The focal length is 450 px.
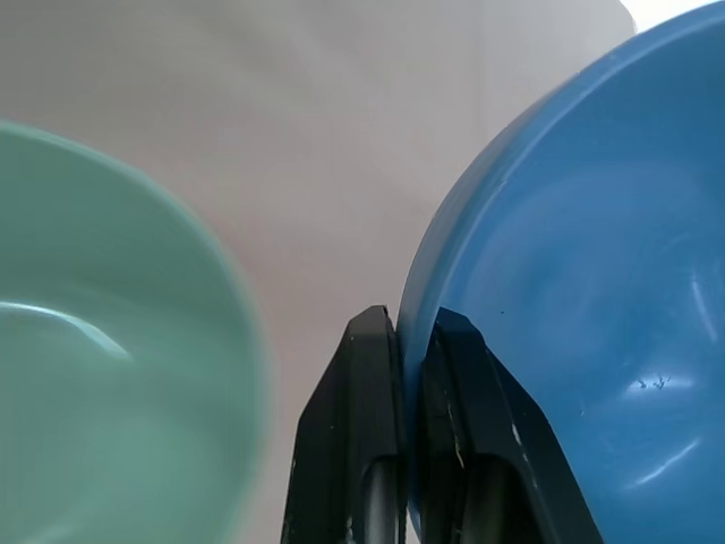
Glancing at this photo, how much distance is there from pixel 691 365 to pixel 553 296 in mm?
54

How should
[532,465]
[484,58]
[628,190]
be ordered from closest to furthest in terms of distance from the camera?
[532,465] < [628,190] < [484,58]

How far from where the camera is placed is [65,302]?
0.461 feet

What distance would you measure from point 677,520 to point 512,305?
0.088 metres

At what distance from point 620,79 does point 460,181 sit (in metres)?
0.035

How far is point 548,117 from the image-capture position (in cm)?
6.8

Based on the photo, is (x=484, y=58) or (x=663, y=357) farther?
(x=484, y=58)

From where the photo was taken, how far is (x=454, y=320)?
3.14 inches

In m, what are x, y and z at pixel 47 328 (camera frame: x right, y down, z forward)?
(-0.097, 0.018, 0.139)

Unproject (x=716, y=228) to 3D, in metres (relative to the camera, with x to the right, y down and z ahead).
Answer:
(0.099, -0.012, 0.122)

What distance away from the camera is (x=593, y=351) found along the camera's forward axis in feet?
0.424

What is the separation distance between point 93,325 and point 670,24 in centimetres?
16.4

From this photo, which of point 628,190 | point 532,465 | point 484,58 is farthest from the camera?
point 484,58

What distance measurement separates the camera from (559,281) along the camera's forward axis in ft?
0.386

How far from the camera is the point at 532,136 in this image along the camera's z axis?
68 mm

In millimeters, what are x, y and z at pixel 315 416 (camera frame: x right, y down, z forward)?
(-6, 21, 65)

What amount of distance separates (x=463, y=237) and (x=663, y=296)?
9.0 centimetres

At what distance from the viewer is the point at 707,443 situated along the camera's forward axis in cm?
13.5

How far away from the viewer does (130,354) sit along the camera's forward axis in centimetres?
14.7

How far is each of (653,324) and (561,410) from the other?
3.6cm

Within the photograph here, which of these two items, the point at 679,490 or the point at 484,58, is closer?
the point at 679,490

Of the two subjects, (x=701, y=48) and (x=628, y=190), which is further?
(x=628, y=190)

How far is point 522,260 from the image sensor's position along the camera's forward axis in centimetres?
11.2
